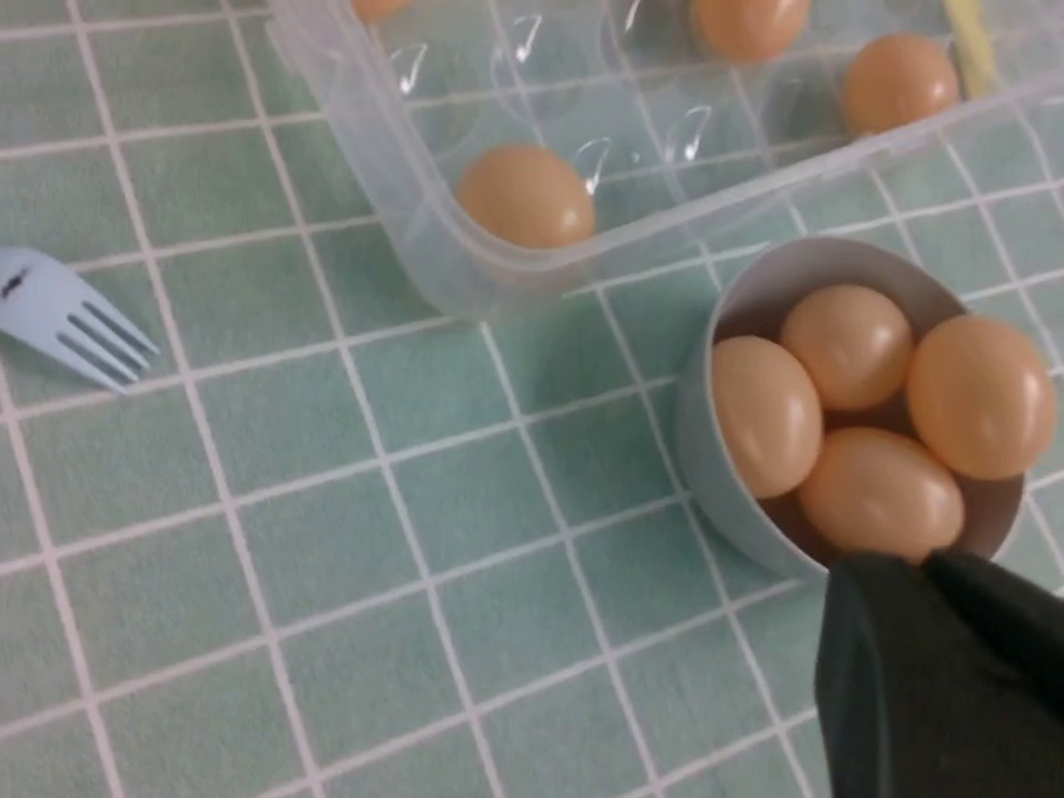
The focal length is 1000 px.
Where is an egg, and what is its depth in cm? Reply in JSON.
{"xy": [770, 416], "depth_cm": 30.4}
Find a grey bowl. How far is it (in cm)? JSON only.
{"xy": [788, 273], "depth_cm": 33.5}
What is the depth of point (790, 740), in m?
0.312
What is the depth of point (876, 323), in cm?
32.6
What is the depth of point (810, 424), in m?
0.307
